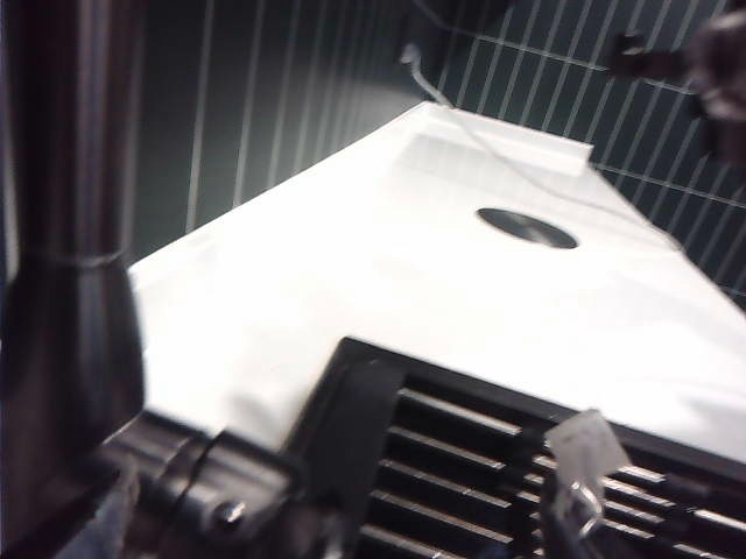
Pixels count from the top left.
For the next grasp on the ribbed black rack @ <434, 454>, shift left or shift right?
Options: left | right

right

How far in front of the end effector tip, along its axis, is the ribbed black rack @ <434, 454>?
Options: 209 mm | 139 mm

209 mm

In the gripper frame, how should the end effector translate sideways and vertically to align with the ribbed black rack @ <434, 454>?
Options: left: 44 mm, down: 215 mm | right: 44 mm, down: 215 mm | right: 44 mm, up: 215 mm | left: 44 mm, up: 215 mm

right: 44 mm, down: 215 mm

